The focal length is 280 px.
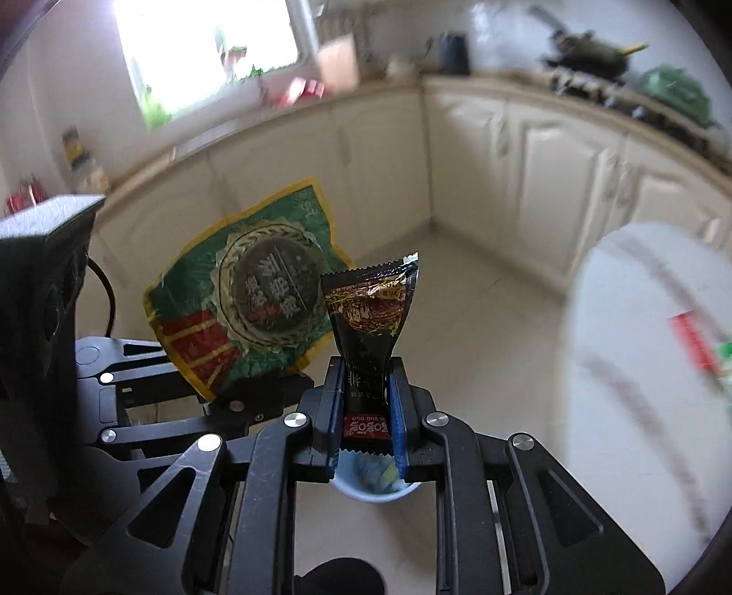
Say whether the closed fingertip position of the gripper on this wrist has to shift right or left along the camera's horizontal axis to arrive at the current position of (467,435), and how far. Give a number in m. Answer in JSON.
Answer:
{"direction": "right", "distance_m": 0.028}

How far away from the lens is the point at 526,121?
654 millimetres

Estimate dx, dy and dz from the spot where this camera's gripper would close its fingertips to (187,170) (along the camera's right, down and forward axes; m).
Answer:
(-0.505, -0.397, 0.521)

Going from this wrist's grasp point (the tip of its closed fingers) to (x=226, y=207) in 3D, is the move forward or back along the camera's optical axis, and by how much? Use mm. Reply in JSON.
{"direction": "forward", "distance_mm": 662}

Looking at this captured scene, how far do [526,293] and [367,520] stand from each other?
1.01 metres

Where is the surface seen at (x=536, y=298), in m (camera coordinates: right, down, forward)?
(0.717, 0.014, 1.003)

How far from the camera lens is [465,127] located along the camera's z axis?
0.87 meters

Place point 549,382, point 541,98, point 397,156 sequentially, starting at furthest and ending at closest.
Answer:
1. point 397,156
2. point 549,382
3. point 541,98

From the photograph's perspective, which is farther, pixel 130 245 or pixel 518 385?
pixel 518 385

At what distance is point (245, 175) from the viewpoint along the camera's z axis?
77.2cm

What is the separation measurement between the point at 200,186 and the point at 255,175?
0.18 meters

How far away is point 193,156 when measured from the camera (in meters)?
0.64

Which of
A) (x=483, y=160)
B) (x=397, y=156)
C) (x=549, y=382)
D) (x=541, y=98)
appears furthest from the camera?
(x=397, y=156)

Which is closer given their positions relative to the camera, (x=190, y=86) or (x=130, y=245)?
(x=130, y=245)

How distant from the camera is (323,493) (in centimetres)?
65.4

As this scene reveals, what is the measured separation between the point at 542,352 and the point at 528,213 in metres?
0.50

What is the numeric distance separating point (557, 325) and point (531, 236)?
0.35m

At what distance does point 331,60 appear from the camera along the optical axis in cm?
89.0

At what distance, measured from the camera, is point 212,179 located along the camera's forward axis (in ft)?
2.34

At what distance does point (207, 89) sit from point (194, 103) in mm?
190

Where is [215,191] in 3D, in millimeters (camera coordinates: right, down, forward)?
(-445, -315, 739)

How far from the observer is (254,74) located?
944 millimetres

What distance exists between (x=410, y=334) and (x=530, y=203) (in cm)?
65.4

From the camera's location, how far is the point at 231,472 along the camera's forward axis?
2.37 inches

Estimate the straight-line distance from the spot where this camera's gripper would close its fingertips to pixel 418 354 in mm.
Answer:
873

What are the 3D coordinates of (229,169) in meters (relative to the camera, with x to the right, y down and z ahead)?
(-0.398, -0.378, 0.727)

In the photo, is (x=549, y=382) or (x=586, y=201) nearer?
(x=586, y=201)
